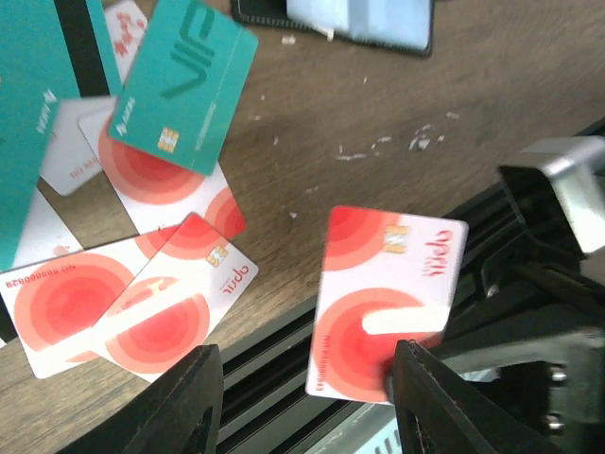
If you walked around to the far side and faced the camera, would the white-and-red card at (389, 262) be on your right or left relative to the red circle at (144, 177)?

left

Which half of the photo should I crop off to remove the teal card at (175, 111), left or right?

left

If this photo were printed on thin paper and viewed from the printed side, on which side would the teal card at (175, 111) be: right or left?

left

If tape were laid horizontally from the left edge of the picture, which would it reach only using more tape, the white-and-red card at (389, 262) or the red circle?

the white-and-red card

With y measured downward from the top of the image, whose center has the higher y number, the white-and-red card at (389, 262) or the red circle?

the white-and-red card

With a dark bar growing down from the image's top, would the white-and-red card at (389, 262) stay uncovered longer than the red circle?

yes

